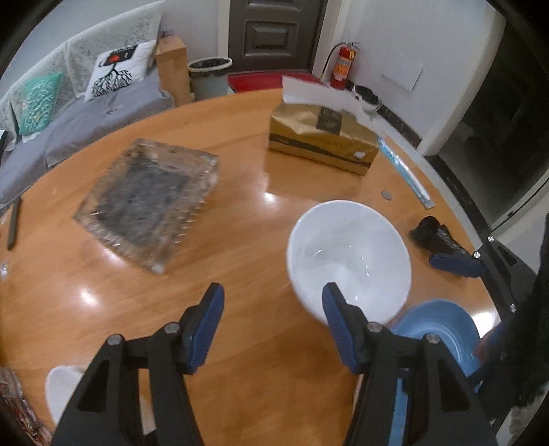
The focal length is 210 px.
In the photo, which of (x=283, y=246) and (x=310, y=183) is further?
(x=310, y=183)

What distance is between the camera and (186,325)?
7.7 cm

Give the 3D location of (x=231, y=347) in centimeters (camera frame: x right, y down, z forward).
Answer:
(-4.0, 11.0, 17.5)

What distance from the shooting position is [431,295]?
21.9 centimetres

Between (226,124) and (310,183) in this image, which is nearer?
(310,183)

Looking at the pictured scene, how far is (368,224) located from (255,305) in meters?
0.14

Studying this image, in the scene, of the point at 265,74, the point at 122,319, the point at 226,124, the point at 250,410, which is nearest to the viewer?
the point at 250,410

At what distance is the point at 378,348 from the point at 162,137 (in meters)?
0.40

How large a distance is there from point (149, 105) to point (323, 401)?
0.93 meters

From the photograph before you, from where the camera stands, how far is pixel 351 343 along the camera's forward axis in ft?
0.23

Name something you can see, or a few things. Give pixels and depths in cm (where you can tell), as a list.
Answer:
- gold tissue box [322,137]: 25.7 cm
- glass tray [148,202]

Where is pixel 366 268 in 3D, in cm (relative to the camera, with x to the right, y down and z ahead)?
(9.9, 3.8, 20.6)

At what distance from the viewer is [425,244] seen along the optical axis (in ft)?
0.80

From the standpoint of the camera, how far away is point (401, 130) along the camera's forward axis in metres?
1.29

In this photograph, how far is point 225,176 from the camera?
0.892 ft

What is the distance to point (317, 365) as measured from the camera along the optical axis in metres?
0.17

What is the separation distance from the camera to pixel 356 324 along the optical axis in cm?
7.9

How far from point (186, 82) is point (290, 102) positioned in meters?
0.68
